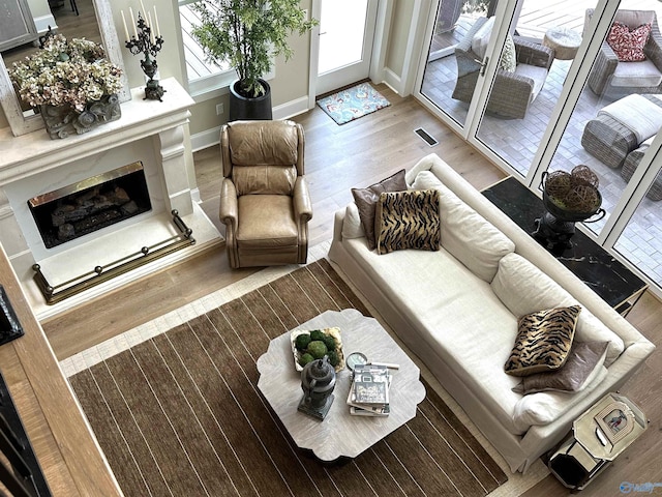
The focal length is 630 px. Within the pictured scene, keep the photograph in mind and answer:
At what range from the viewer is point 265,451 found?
411 cm

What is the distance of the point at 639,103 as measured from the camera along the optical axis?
4754 millimetres

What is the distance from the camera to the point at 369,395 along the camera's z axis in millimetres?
3824

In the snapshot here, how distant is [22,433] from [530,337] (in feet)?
10.6

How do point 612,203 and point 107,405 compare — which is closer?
point 107,405

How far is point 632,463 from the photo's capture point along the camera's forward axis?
4.21 metres

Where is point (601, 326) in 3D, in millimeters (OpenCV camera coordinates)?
(1738, 502, 4035)

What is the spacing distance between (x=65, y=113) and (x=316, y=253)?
7.16ft

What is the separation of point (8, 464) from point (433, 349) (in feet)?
10.5

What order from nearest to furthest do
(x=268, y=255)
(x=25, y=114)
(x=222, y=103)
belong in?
(x=25, y=114) < (x=268, y=255) < (x=222, y=103)

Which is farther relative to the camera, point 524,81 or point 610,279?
point 524,81

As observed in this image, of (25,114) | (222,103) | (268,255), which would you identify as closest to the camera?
(25,114)

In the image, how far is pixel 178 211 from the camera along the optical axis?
5.33 m

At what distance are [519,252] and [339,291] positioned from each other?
1.41m

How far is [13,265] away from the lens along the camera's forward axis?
469 cm

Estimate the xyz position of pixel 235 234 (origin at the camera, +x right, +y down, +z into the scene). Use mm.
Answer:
(-723, -106, 4746)

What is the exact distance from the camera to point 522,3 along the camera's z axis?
17.2 ft

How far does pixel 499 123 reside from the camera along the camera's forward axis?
598cm

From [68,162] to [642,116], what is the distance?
4204mm

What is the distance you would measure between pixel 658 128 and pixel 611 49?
2.29 ft

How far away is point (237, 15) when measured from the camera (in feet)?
15.6

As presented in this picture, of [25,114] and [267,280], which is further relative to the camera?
[267,280]

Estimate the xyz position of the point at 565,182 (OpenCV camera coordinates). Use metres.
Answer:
(1.63, -0.46, 4.38)
